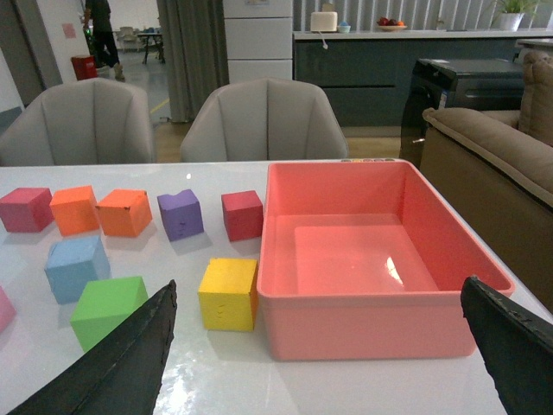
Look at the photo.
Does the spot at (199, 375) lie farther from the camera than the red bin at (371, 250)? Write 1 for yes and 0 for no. 0
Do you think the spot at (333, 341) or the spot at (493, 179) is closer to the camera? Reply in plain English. In the depth comparison of the spot at (333, 341) and the spot at (493, 179), the closer one is the spot at (333, 341).
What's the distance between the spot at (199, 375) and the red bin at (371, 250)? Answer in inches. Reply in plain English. Measured point to point, the spot at (199, 375) and the red bin at (371, 250) are 12.4 inches apart.
